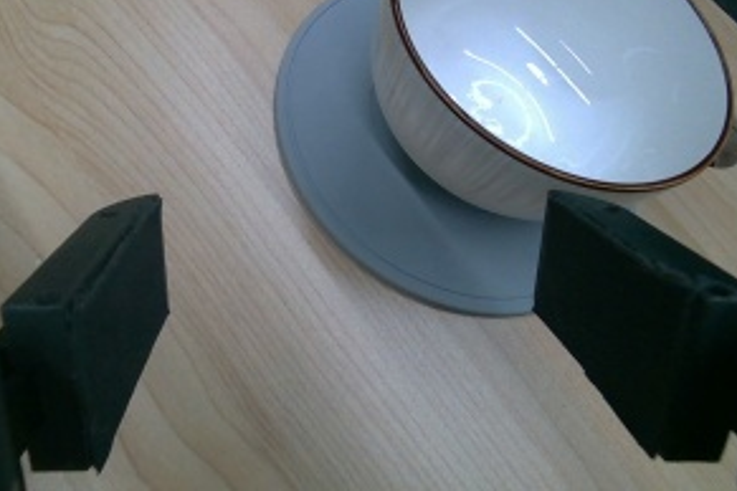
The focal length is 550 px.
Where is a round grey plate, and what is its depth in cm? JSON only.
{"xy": [449, 251], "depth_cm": 20.3}
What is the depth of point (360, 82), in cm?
22.7
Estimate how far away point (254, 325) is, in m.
0.18
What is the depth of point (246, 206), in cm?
19.8
